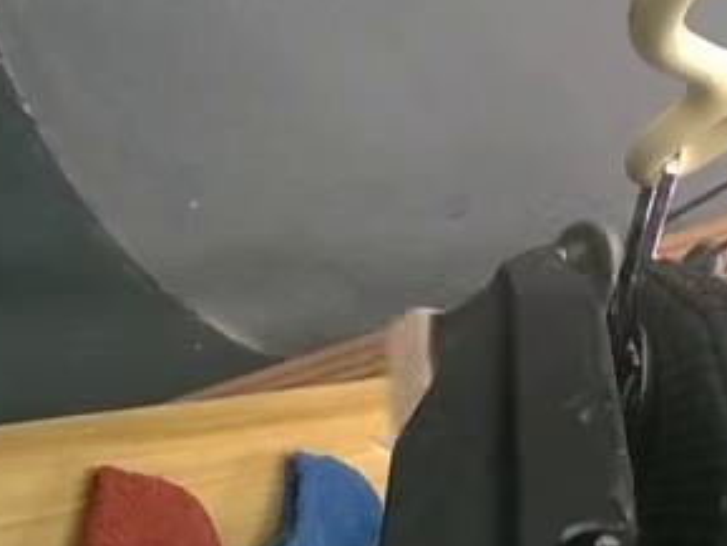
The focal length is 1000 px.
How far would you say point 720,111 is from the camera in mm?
90

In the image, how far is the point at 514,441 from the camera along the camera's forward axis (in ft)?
0.214

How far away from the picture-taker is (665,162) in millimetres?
95

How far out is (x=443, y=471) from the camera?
0.219 feet

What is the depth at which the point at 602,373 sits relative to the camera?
0.229ft
